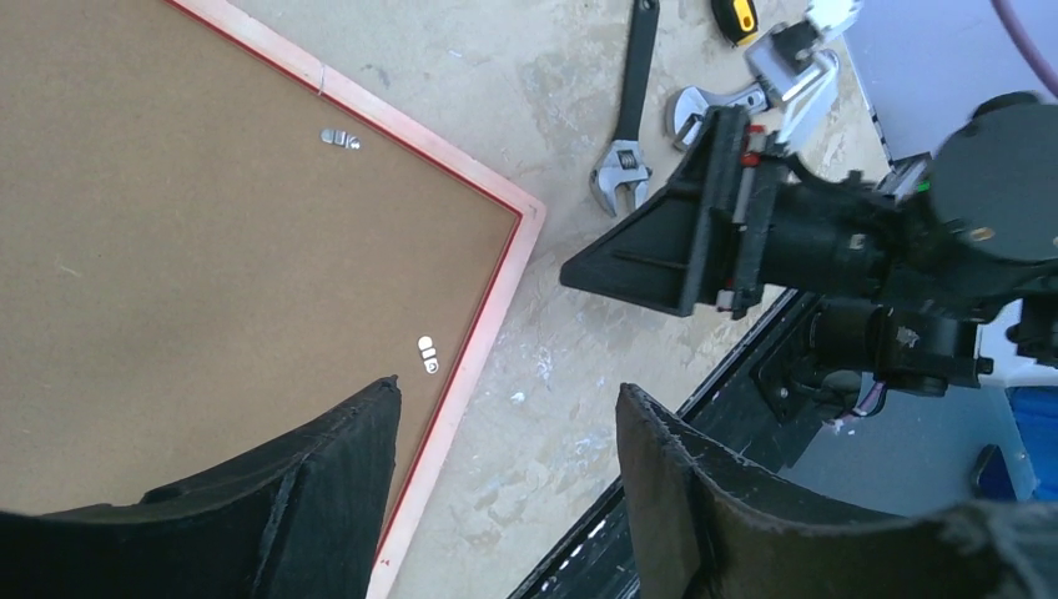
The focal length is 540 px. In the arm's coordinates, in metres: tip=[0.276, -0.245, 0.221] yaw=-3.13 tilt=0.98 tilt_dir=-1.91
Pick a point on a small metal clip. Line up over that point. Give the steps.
Small metal clip: pixel (332, 136)
Where the gripper would land: (371, 360)
Offset right in the picture ≈ -0.025 m
Offset up in the picture ≈ 0.131 m
Picture right, in the arm's axes = (cos(yaw), sin(yaw)) = (cos(-3.13), sin(-3.13)) = (-1.000, -0.012)
Picture up, in the arm's axes = (-sin(yaw), cos(yaw)) = (0.012, -1.000)
Move = offset right × picture right + offset up × picture up = -0.025 × (-1.000, -0.012) + 0.131 × (0.012, -1.000) = (0.027, -0.131) m
New position = tip + move = (0.276, -0.245) + (0.027, -0.131) = (0.303, -0.376) m
Distance to move = √(0.027² + (-0.131)²) = 0.134 m
Lined up before the move (within 0.02 m)? 0.134 ≥ 0.02, so no
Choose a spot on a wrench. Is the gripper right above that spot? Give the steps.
Wrench: pixel (619, 171)
Where the gripper would land: (371, 360)
Offset right in the picture ≈ 0.180 m
Offset up in the picture ≈ 0.140 m
Picture right, in the arm's axes = (cos(yaw), sin(yaw)) = (cos(-3.13), sin(-3.13)) = (-1.000, -0.012)
Picture up, in the arm's axes = (-sin(yaw), cos(yaw)) = (0.012, -1.000)
Move = offset right × picture right + offset up × picture up = 0.180 × (-1.000, -0.012) + 0.140 × (0.012, -1.000) = (-0.178, -0.142) m
New position = tip + move = (0.276, -0.245) + (-0.178, -0.142) = (0.098, -0.387) m
Distance to move = √((-0.178)² + (-0.142)²) = 0.228 m
Lined up (within 0.02 m)? 0.228 ≥ 0.02, so no
